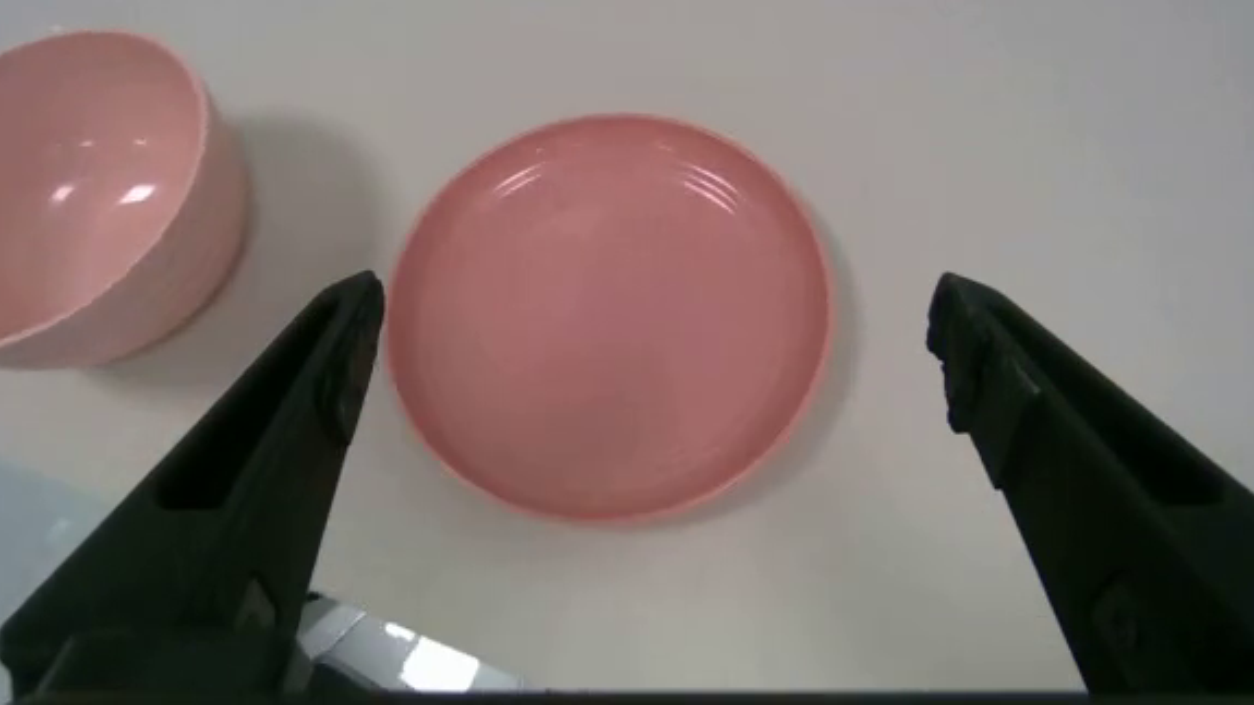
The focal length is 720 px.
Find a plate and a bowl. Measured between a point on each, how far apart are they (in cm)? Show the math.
Plate: at (605, 313), depth: about 28.6 cm
Bowl: at (59, 195), depth: about 32.2 cm
Difference across the image: about 25.2 cm
Depth difference = 32.2 - 28.6 = 3.6 cm
Straight-line distance = sqrt(difference across the image^2 + depth difference^2) = sqrt(25.2^2 + 3.6^2) = 25.5 cm
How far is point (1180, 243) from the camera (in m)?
0.262
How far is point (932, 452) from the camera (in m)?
0.244
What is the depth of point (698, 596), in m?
0.236
